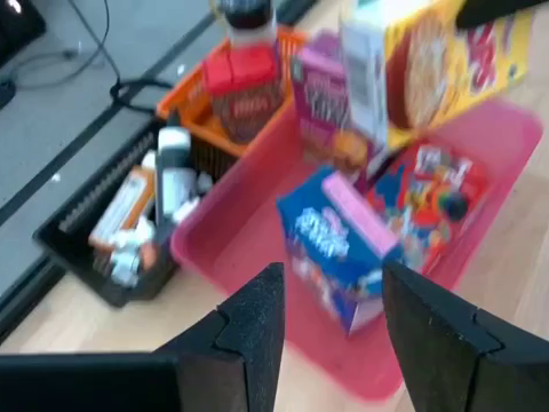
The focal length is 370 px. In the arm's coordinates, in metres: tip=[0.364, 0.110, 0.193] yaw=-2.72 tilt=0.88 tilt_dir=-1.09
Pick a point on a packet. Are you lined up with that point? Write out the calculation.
Packet: pixel (341, 240)
Where the gripper would land if it went straight down: (330, 367)
Gap right in the picture ≈ 0.008 m
Gap up in the picture ≈ 0.048 m
Picture right, in the arm's axes = (cos(yaw), sin(yaw)) = (cos(-2.72), sin(-2.72)) = (-0.912, -0.409)
Picture up, in the arm's axes = (-sin(yaw), cos(yaw)) = (0.409, -0.912)
Move = gap right × picture right + gap up × picture up = 0.008 × (-0.912, -0.409) + 0.048 × (0.409, -0.912) = (0.012, -0.047) m
New position = tip + move = (0.364, 0.110) + (0.012, -0.047) = (0.376, 0.063) m
Length of the move = √(0.012² + (-0.047)²) = 0.049 m
Lined up (within 0.02 m)? 0.049 ≥ 0.02, so no
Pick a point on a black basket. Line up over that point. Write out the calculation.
Black basket: pixel (61, 235)
Where the gripper would land if it went straight down: (330, 367)
Gap right in the picture ≈ -0.225 m
Gap up in the picture ≈ 0.103 m
Picture right, in the arm's axes = (cos(yaw), sin(yaw)) = (cos(-2.72), sin(-2.72)) = (-0.912, -0.409)
Picture up, in the arm's axes = (-sin(yaw), cos(yaw)) = (0.409, -0.912)
Move = gap right × picture right + gap up × picture up = -0.225 × (-0.912, -0.409) + 0.103 × (0.409, -0.912) = (0.247, -0.002) m
New position = tip + move = (0.364, 0.110) + (0.247, -0.002) = (0.611, 0.108) m
Length of the move = √(0.247² + (-0.002)²) = 0.247 m
Already lined up (within 0.02 m)? 0.247 ≥ 0.02, so no
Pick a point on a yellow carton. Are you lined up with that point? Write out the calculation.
Yellow carton: pixel (427, 68)
Where the gripper would land if it went straight down: (330, 367)
Gap right in the picture ≈ 0.058 m
Gap up in the picture ≈ 0.125 m
Picture right, in the arm's axes = (cos(yaw), sin(yaw)) = (cos(-2.72), sin(-2.72)) = (-0.912, -0.409)
Picture up, in the arm's axes = (-sin(yaw), cos(yaw)) = (0.409, -0.912)
Move = gap right × picture right + gap up × picture up = 0.058 × (-0.912, -0.409) + 0.125 × (0.409, -0.912) = (-0.002, -0.138) m
New position = tip + move = (0.364, 0.110) + (-0.002, -0.138) = (0.362, -0.028) m
Length of the move = √((-0.002)² + (-0.138)²) = 0.138 m
Lined up (within 0.02 m)? 0.138 ≥ 0.02, so no
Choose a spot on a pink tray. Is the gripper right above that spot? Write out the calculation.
Pink tray: pixel (229, 238)
Where the gripper would land if it went straight down: (330, 367)
Gap right in the picture ≈ -0.085 m
Gap up in the picture ≈ 0.107 m
Picture right, in the arm's axes = (cos(yaw), sin(yaw)) = (cos(-2.72), sin(-2.72)) = (-0.912, -0.409)
Picture up, in the arm's axes = (-sin(yaw), cos(yaw)) = (0.409, -0.912)
Move = gap right × picture right + gap up × picture up = -0.085 × (-0.912, -0.409) + 0.107 × (0.409, -0.912) = (0.121, -0.063) m
New position = tip + move = (0.364, 0.110) + (0.121, -0.063) = (0.485, 0.047) m
Length of the move = √(0.121² + (-0.063)²) = 0.136 m
Lined up (within 0.02 m)? 0.136 ≥ 0.02, so no
